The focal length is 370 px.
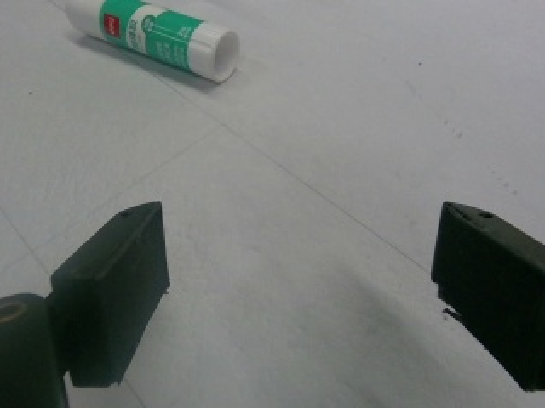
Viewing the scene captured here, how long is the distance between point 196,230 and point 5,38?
0.589ft

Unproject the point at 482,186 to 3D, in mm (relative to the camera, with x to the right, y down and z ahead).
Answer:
(87, -7, 154)

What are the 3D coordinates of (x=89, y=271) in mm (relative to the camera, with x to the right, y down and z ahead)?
(-31, 11, 63)

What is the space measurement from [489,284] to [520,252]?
0.035ft

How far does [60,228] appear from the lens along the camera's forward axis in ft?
0.46

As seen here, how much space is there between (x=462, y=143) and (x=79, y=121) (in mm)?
177

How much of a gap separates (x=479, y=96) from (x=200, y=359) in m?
0.18

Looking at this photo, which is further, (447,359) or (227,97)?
(227,97)

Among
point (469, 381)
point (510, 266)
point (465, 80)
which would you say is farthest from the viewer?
point (465, 80)

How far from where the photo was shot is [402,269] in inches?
5.19

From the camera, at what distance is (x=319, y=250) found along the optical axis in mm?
136

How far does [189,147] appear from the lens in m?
0.16

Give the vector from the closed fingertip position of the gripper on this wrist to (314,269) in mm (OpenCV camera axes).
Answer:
(8, 17, 19)

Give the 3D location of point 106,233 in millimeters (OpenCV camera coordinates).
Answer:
(-34, 6, 76)

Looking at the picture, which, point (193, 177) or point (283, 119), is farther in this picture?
point (283, 119)

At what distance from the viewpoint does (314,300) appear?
0.12 meters

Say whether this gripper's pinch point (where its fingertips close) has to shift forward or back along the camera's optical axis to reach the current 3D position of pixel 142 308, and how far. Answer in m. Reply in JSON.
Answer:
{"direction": "back", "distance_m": 0.034}

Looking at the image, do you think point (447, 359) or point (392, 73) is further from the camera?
point (392, 73)

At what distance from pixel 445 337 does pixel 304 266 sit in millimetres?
51

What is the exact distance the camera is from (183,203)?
14.6 centimetres

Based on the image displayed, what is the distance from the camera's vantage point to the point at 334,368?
0.11 m

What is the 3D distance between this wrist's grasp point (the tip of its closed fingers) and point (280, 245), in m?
0.03

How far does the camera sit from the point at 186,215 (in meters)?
0.14

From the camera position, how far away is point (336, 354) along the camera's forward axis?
0.12m

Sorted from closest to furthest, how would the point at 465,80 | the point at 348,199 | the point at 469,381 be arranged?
the point at 469,381 < the point at 348,199 < the point at 465,80

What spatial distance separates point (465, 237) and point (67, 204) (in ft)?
0.46

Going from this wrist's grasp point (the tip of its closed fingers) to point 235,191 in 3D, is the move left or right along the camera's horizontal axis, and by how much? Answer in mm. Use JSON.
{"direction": "left", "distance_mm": 22}
